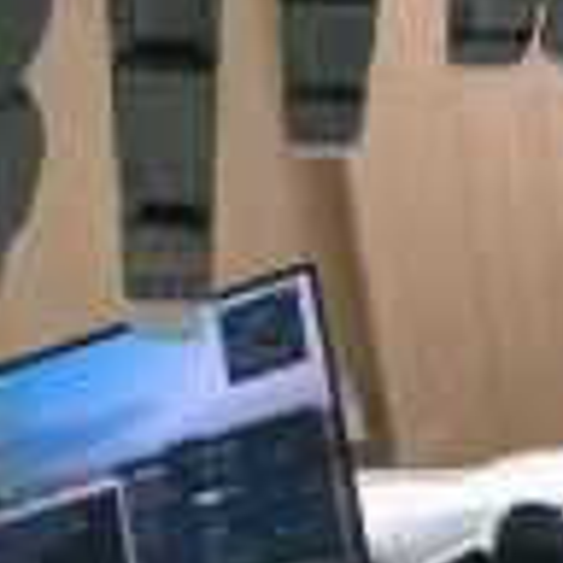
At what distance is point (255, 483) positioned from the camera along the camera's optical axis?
1028mm

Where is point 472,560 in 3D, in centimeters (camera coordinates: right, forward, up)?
(26.3, 109.3, -29.0)

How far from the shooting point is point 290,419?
40.72 inches

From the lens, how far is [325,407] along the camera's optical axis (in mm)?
1033

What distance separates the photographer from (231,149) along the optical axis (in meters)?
2.795

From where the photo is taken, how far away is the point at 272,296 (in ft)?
3.457

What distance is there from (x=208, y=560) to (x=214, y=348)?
20.6 centimetres

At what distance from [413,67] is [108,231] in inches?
43.15

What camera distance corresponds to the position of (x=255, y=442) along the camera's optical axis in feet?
3.394

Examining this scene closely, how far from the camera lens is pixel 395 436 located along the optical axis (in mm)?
2180

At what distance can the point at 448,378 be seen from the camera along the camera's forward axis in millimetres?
2618

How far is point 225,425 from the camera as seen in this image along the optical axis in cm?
104.1

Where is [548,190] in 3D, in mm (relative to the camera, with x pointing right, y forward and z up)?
(889, 2692, 226)

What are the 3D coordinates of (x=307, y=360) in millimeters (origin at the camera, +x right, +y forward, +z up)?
(34, 1041, -78)

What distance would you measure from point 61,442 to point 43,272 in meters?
1.749
